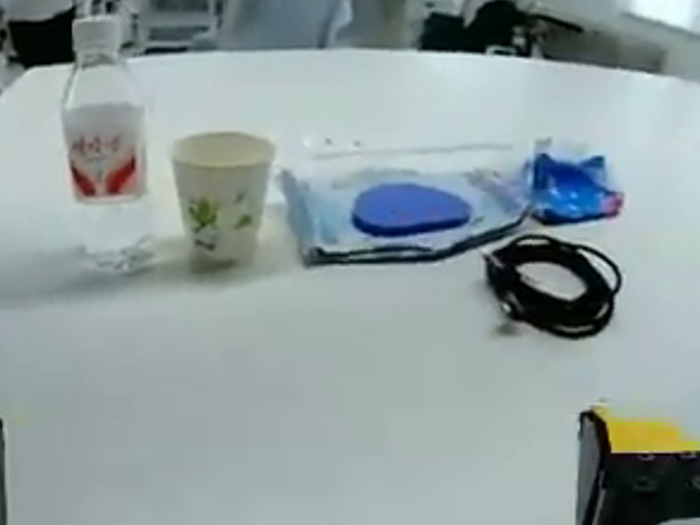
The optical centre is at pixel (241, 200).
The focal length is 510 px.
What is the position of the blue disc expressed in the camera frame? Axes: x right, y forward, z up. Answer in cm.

(9.3, 42.5, -0.1)

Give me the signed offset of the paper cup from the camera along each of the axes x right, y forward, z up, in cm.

(-2.6, 34.2, 2.0)

